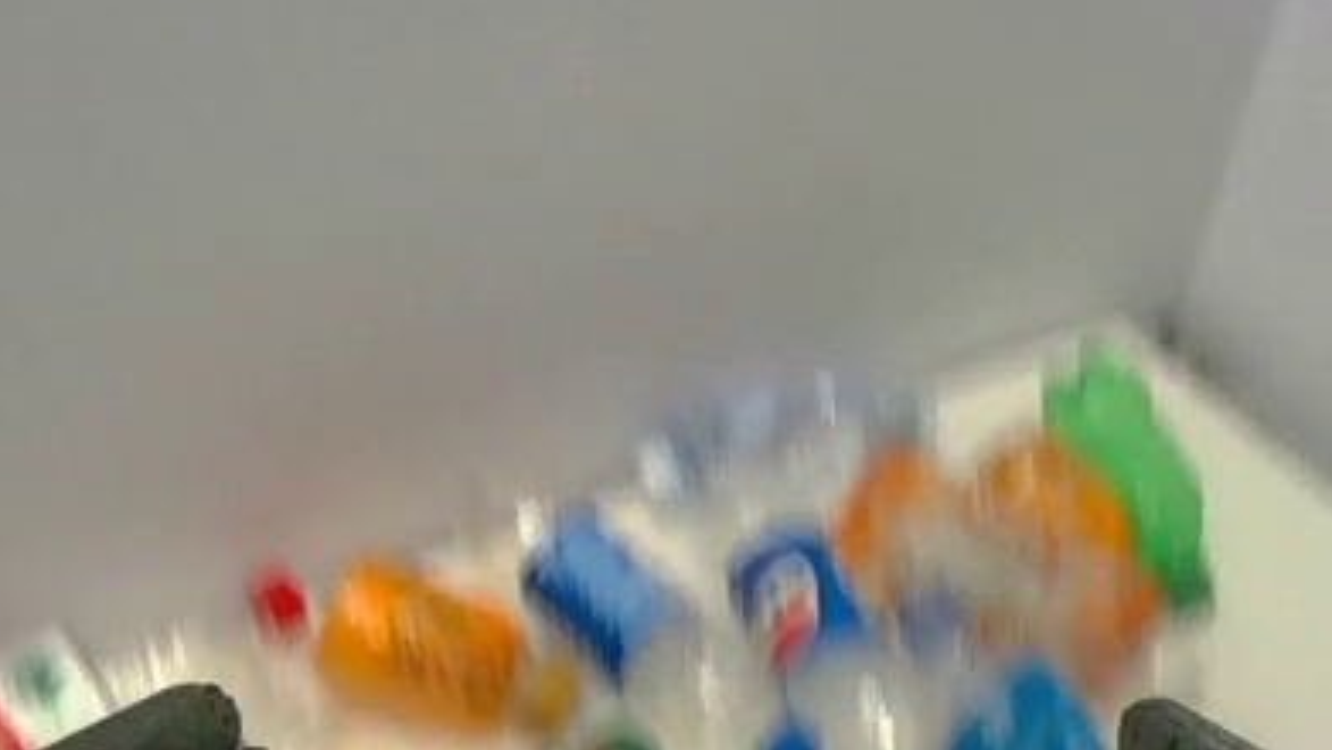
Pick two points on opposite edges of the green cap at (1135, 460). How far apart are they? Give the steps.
Actual size ≈ 13.2 cm
Edges: (1072, 369), (1208, 565)
Size in the image = √((1208 - 1072)² + (565 - 369)²) = 239 px
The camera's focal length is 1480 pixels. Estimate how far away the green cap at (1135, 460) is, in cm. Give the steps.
Depth = focal length · actual size / size in the image = 1480 · 13.2 / 239 = 81.7 cm
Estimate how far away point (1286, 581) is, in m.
0.801
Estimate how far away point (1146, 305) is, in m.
0.974
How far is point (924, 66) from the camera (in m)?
0.736
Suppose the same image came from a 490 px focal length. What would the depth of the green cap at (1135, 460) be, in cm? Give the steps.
Depth = focal length · actual size / size in the image = 490 · 13.2 / 239 = 27.1 cm
